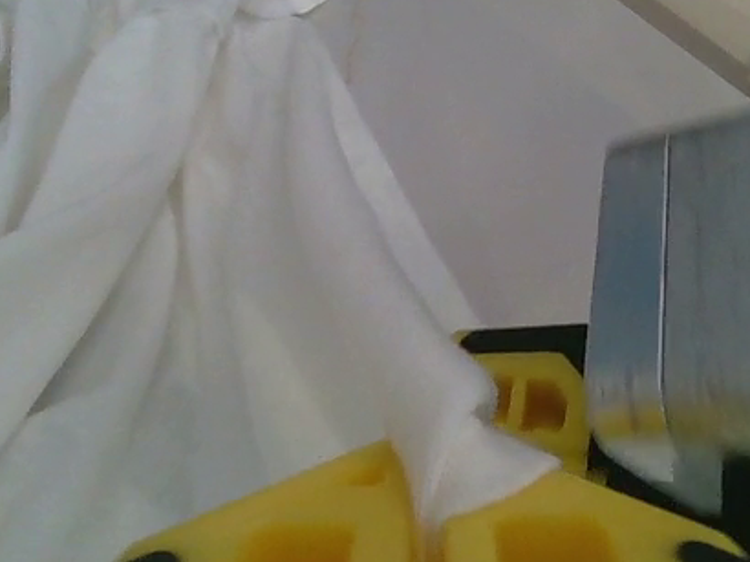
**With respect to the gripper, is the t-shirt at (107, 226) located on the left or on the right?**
left

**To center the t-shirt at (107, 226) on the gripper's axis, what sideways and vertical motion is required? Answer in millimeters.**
left: 116, then down: 47

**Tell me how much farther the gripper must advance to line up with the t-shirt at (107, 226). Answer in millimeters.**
162

